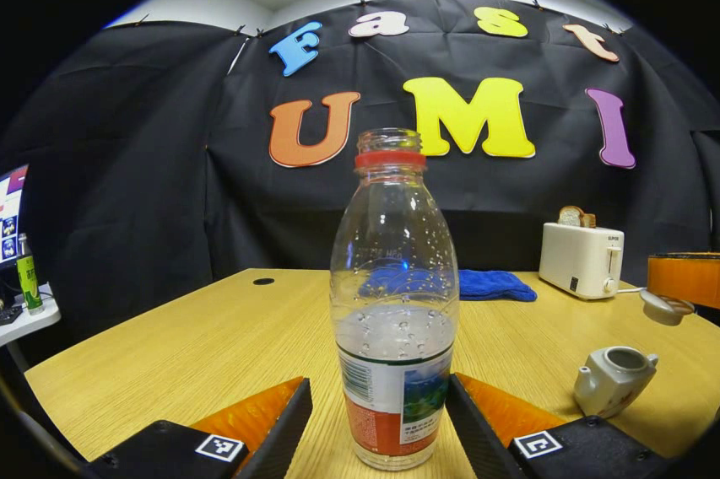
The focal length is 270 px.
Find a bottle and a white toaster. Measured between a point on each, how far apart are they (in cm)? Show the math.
Bottle: pixel (392, 255), depth ≈ 9.9 cm
White toaster: pixel (580, 250), depth ≈ 40.8 cm
Difference in the image plane ≈ 37.0 cm
Depth difference = 40.8 − 9.9 = 30.9 cm
Total distance = √(difference in the image plane² + depth difference²) = √(37.0² + 30.9²) = 48.2 cm
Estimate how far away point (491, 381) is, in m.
0.224
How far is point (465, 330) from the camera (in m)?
0.343
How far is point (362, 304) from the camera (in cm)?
10.3
